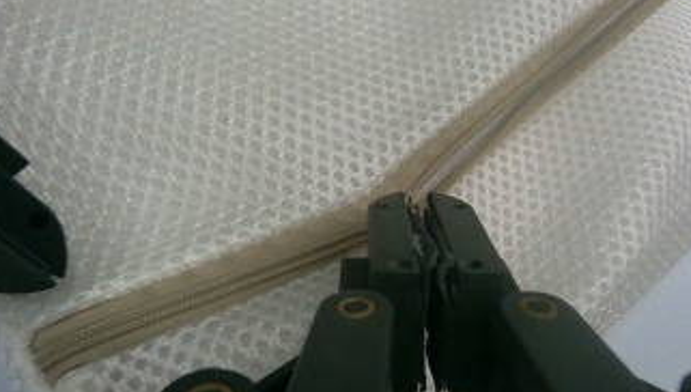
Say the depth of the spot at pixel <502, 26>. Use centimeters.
The spot at pixel <502, 26> has a depth from the camera of 14.6 cm.
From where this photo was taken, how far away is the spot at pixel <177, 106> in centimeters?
The estimated depth of the spot at pixel <177, 106> from the camera is 12.0 cm.
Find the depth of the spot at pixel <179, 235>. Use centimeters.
In camera coordinates, the spot at pixel <179, 235> has a depth of 8.9 cm.
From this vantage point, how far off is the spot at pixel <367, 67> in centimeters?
Seen from the camera, the spot at pixel <367, 67> lies at a depth of 13.5 cm.
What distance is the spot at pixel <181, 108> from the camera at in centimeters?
Looking through the camera, the spot at pixel <181, 108> is about 12.0 cm away.
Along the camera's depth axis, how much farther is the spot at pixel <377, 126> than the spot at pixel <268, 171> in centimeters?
Subtracting the depth of the spot at pixel <268, 171> from that of the spot at pixel <377, 126> gives 2.7 cm.
